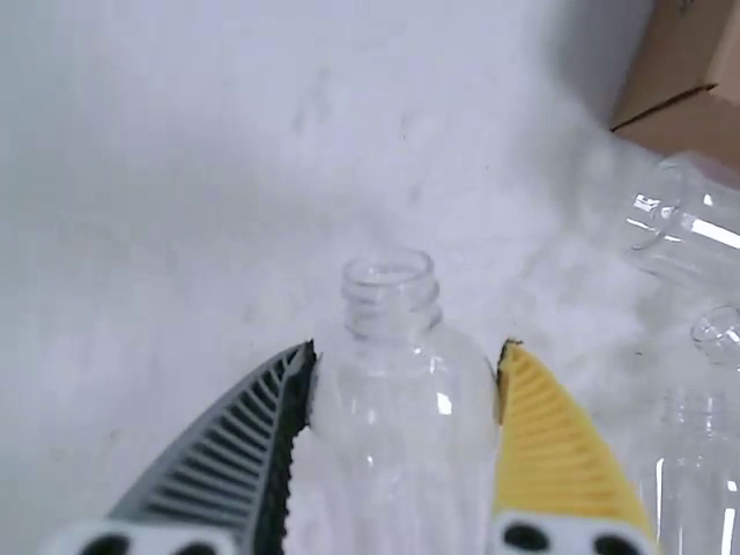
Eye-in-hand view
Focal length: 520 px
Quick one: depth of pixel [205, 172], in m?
~0.190 m
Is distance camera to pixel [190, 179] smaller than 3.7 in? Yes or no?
no
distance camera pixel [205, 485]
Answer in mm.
~86 mm
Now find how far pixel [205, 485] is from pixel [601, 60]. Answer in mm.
~198 mm
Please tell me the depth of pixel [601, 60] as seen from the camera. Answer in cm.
~19.8 cm
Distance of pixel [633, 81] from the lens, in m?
~0.190 m
